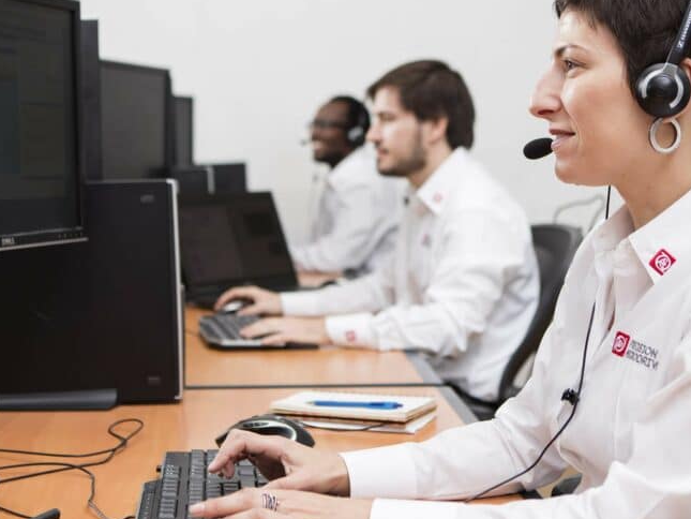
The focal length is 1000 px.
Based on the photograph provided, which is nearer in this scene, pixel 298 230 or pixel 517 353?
pixel 517 353

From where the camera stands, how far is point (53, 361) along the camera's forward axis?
1.52m

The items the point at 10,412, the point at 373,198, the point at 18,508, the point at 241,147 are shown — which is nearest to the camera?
the point at 18,508

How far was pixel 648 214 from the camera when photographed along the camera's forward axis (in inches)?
46.8

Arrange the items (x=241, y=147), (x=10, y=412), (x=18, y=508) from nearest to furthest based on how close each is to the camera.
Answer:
(x=18, y=508) < (x=10, y=412) < (x=241, y=147)

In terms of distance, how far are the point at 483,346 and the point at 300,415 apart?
1134mm

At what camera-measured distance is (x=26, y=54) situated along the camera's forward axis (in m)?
1.35

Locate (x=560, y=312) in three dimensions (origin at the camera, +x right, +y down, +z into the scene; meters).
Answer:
(0.28, 0.07, 1.31)

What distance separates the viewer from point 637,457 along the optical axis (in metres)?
0.96

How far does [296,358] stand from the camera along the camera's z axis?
201 centimetres

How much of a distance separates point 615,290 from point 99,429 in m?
0.74

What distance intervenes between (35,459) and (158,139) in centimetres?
155

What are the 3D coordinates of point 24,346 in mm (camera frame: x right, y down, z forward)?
(-490, 133, 1518)

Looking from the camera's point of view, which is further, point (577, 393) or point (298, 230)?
point (298, 230)

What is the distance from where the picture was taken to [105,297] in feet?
4.99

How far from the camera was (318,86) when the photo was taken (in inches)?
177

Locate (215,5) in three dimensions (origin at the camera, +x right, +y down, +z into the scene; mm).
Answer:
(-578, -1129, 4442)

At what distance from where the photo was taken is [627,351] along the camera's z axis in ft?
3.71

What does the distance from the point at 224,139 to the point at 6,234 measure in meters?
3.25

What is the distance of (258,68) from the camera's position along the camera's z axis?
4479 mm

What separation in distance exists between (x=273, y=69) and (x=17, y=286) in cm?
312

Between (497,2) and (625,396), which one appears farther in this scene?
(497,2)

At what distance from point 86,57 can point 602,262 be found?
3.09ft
